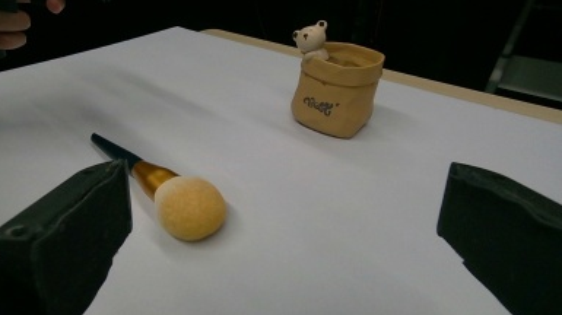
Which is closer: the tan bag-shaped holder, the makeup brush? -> I'd say the makeup brush.
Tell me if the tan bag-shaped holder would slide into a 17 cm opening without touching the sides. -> yes
